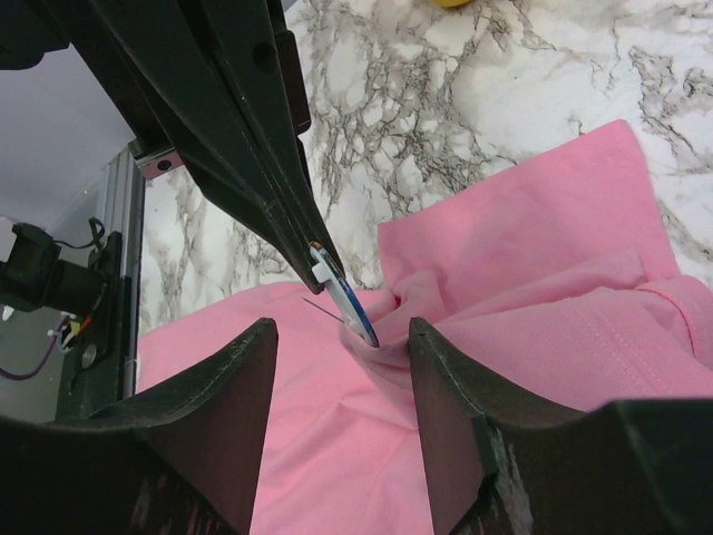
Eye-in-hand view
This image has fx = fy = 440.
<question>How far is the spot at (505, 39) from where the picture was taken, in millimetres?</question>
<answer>350</answer>
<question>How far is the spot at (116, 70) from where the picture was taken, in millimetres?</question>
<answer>146</answer>
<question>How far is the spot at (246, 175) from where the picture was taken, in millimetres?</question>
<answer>146</answer>
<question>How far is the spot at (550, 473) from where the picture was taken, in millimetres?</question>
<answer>47</answer>
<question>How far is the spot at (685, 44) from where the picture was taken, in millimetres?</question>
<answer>267</answer>
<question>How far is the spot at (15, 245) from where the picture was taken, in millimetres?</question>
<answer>476</answer>
